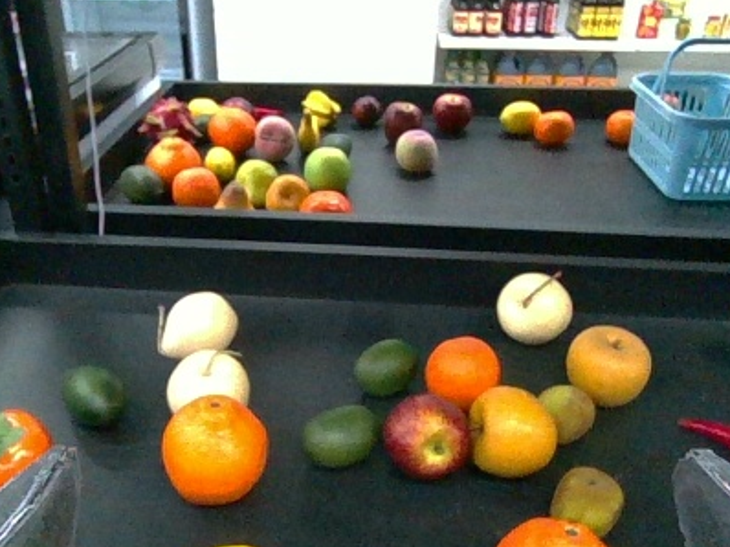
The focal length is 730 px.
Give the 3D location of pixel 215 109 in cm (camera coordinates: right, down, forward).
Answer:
(-33.7, -36.7, 163.9)

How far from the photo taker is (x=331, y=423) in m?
0.70

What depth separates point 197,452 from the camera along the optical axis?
62.3cm

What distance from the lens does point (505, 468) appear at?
675 mm

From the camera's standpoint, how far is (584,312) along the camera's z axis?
1.01m

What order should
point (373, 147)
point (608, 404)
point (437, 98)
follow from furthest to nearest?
1. point (437, 98)
2. point (373, 147)
3. point (608, 404)

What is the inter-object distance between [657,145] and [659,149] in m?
0.01

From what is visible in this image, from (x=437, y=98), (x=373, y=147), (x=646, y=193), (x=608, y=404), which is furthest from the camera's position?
(x=437, y=98)

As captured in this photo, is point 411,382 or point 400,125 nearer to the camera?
point 411,382

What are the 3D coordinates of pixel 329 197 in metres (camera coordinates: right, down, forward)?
(-0.060, -0.124, 1.206)

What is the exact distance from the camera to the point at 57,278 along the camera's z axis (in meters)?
1.00

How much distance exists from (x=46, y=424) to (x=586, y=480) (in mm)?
541

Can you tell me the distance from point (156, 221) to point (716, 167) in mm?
1042

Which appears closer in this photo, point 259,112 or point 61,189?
point 61,189

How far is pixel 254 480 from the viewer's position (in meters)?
0.65

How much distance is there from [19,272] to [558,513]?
779 mm

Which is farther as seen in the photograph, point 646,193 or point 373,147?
point 373,147

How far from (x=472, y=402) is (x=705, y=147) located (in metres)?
0.91

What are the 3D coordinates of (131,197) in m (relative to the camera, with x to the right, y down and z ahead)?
(-0.396, -0.128, 1.218)

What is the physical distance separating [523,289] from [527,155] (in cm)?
77.4

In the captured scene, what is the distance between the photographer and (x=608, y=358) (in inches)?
31.26

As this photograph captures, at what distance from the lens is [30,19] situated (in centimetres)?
88.4

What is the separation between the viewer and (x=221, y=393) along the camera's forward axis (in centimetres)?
71.4
